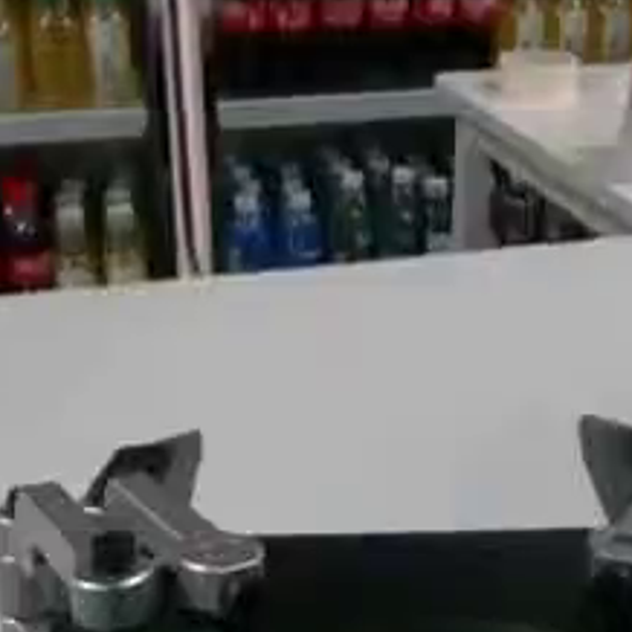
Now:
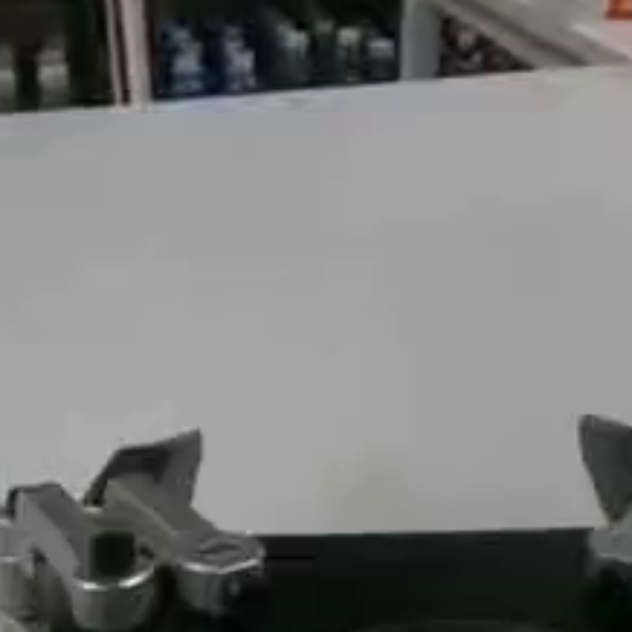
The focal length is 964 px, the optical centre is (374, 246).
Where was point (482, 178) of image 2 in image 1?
[519, 364]
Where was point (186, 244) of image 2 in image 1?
[230, 438]
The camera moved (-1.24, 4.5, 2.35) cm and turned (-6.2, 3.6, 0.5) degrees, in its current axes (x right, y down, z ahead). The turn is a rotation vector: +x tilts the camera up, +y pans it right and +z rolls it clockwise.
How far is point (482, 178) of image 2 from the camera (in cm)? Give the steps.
Match in image 1: (519, 364)
Lens distortion: small
Without the rotation = (519, 364) rotated by (6.2, -3.6, -0.5) degrees = (457, 258)
Parallax in y = 258 - 178 = 80 px
Pixels from centre = 258 - 246 = 12 px
Depth = (focal length * move down - pixels from centre * move ahead) / parallax = (964 * 4.5 - 12 * 2.35) / 80 = (4338 - 28.2) / 80 = 4309.8 / 80 = 53.9 cm
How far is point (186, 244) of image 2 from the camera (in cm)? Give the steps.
Match in image 1: (230, 438)
Lens distortion: small
Without the rotation = (230, 438) rotated by (6.2, -3.6, -0.5) degrees = (171, 334)
Parallax in y = 334 - 244 = 90 px
Pixels from centre = 334 - 246 = 88 px
Depth = (focal length * move down - pixels from centre * move ahead) / parallax = (964 * 4.5 - 88 * 2.35) / 90 = (4338 - 206.8) / 90 = 4131.2 / 90 = 45.9 cm
